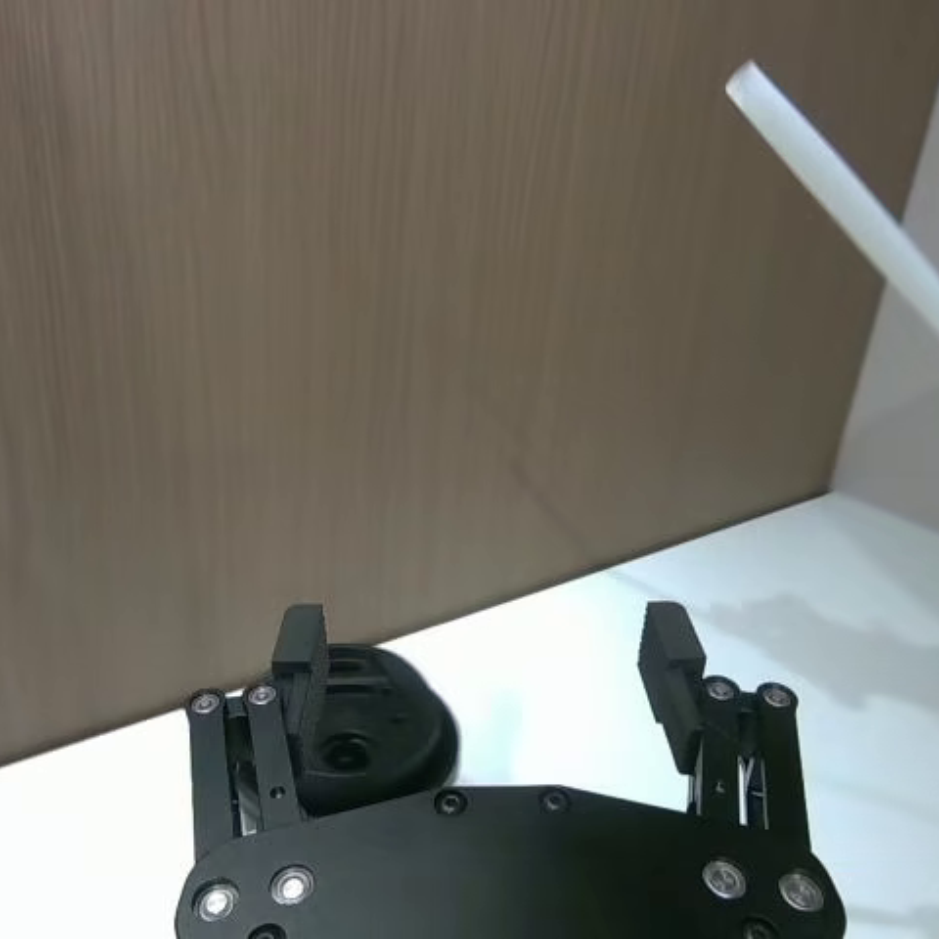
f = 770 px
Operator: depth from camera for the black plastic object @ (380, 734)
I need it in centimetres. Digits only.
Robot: 28.0
